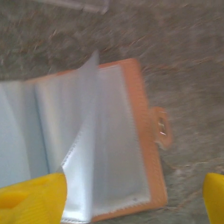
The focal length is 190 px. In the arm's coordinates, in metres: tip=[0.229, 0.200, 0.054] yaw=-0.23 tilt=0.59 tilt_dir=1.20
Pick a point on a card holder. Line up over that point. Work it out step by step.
Card holder: at (142, 143)
Spot straight below the gripper: (130, 168)
Error right in the picture ≈ 0.009 m
Error up in the picture ≈ 0.019 m
Picture right, in the arm's axes = (cos(yaw), sin(yaw)) = (cos(-0.23), sin(-0.23)) = (0.974, -0.228)
Picture up, in the arm's axes = (-sin(yaw), cos(yaw)) = (0.228, 0.974)
Move = error right × picture right + error up × picture up = 0.009 × (0.974, -0.228) + 0.019 × (0.228, 0.974) = (0.013, 0.016) m
Goal = tip + move = (0.229, 0.200) + (0.013, 0.016) = (0.242, 0.216) m
Length of the move = √(0.013² + 0.016²) = 0.021 m
Lined up to begin with (within 0.02 m)? 0.021 ≥ 0.02, so no
